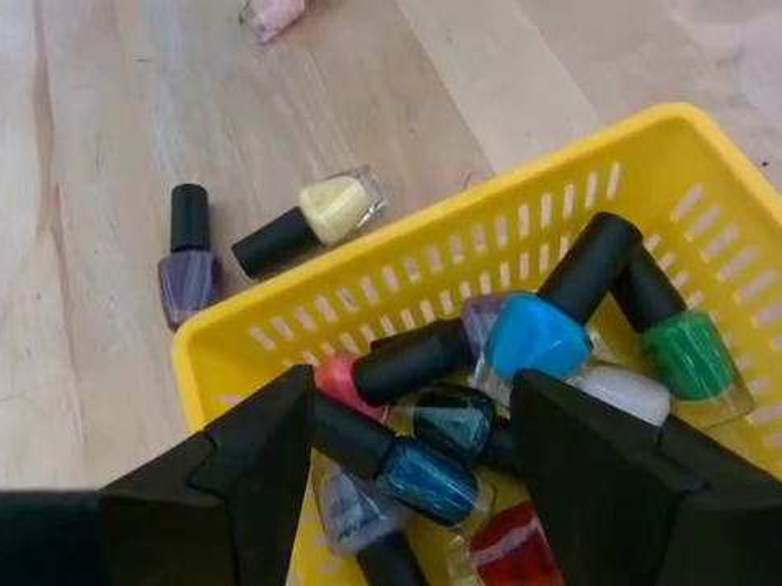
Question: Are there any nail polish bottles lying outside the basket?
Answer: Yes, there are.

Question: Does the hand have to go higher or lower in its camera image to point at the yellow bottle at (308, 218)?
Answer: up

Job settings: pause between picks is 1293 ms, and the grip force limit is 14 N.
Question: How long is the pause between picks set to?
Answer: 1293 ms.

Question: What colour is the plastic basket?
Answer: Yellow.

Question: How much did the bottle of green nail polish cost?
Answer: Can't tell from the photo.

